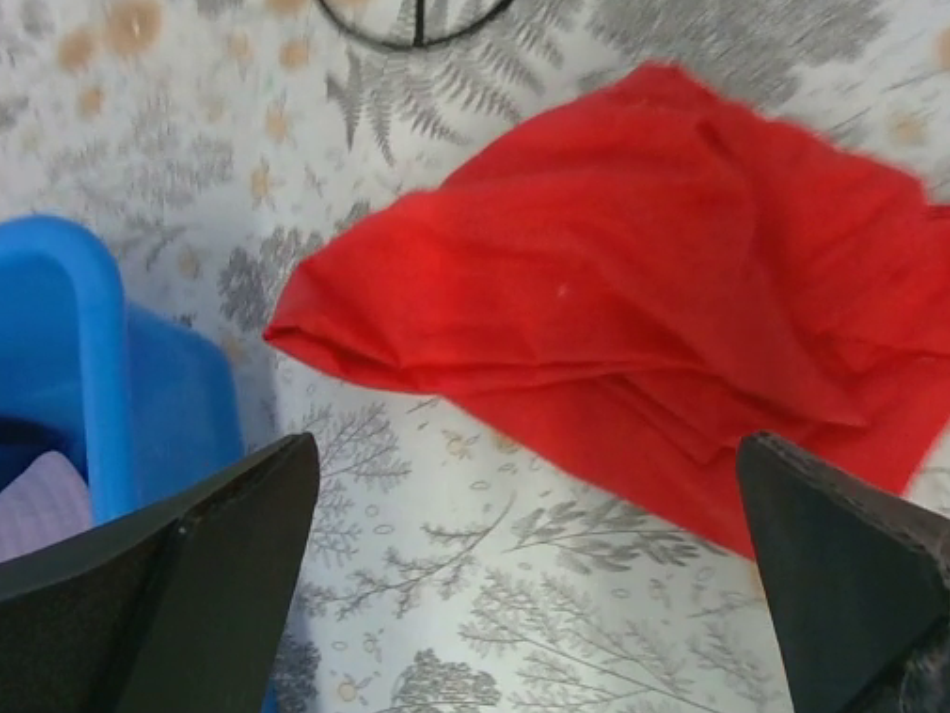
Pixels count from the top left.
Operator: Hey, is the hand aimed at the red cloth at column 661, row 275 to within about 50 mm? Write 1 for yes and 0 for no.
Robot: 0
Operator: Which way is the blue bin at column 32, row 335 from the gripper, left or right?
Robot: left
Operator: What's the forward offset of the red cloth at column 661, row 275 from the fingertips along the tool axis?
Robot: 14.7 cm
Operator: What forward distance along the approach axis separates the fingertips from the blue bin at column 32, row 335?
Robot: 15.6 cm
